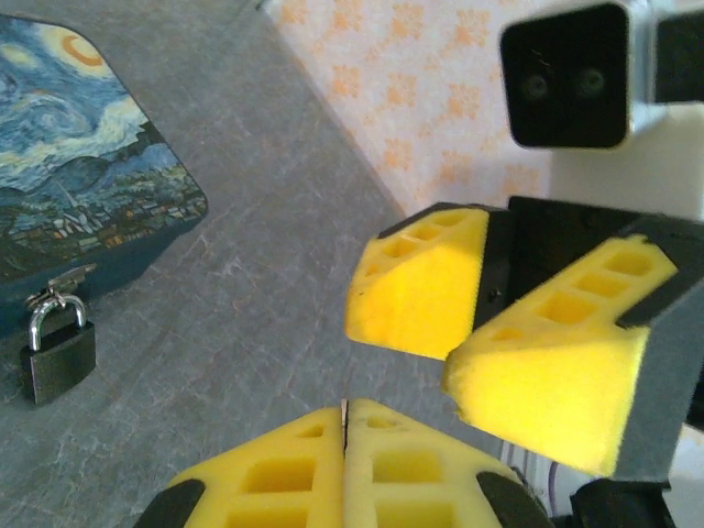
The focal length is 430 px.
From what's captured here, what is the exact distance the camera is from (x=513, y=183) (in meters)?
0.621

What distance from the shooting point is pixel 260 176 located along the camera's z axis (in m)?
0.431

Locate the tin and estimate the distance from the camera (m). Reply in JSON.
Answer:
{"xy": [77, 187], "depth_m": 0.188}

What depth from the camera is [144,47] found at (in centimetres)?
39.9

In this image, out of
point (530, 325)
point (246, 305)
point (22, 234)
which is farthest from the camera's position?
point (246, 305)

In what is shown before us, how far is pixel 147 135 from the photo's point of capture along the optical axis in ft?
0.773

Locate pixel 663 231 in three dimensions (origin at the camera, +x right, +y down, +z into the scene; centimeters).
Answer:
(8.3, -0.9, 11.2)

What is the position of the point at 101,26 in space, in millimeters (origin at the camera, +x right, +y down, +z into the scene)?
(-211, -205, 369)

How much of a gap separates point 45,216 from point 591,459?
7.81 inches

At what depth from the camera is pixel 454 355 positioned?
0.091 meters

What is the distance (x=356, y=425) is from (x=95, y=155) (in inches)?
7.52

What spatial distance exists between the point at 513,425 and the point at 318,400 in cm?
26.4

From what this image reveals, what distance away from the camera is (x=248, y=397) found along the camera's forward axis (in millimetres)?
290

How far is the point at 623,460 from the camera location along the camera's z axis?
8.9cm

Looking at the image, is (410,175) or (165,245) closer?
(165,245)

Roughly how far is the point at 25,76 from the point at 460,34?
553 mm

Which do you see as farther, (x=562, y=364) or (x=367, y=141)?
(x=367, y=141)

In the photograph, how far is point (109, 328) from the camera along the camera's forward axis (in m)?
0.244
